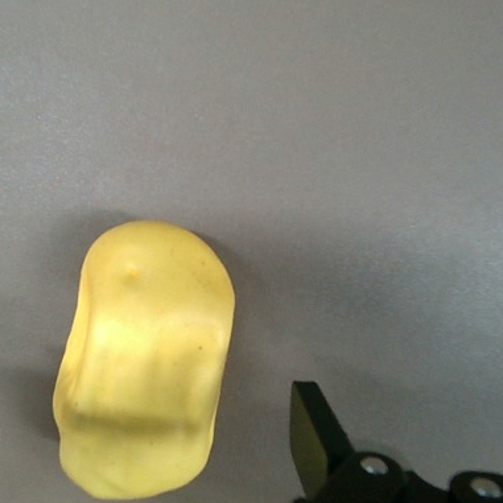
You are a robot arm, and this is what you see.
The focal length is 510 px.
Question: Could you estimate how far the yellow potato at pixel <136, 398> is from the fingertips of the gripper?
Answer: Roughly 0.024 metres.

